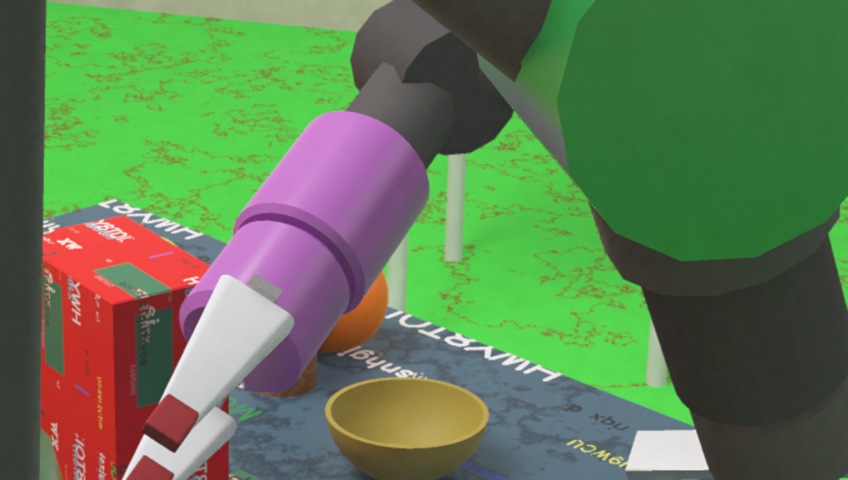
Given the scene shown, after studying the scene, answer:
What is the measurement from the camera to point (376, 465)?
1108 mm

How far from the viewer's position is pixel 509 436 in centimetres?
119.3

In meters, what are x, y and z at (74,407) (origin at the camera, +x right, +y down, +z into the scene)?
(-0.168, 0.081, 0.974)

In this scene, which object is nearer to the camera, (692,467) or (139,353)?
(692,467)

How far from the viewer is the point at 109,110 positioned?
396.2 cm

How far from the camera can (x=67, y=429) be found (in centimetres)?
98.5

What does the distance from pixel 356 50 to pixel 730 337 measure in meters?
0.366

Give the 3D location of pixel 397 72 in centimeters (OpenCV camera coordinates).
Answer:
(-1.2, -7.7, 92.4)

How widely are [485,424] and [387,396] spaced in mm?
77

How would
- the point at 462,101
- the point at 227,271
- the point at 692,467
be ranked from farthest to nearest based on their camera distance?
the point at 462,101 → the point at 227,271 → the point at 692,467

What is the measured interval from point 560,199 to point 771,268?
2.941m

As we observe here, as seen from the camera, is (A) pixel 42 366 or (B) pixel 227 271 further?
(A) pixel 42 366

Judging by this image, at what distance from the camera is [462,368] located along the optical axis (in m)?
1.282

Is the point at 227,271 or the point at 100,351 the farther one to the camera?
the point at 100,351

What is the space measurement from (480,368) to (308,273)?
462 mm

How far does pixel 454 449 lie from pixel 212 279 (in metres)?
0.313

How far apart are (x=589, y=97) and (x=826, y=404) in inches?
6.85

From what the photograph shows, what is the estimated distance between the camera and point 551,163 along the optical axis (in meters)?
3.750

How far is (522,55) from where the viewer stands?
1.952 feet

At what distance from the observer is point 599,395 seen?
4.106 ft

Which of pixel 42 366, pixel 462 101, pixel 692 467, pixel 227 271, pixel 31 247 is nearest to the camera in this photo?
pixel 31 247

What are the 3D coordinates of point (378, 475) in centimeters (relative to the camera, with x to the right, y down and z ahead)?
(-2.5, 13.0, 111.7)

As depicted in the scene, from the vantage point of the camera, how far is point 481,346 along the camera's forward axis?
1316 millimetres
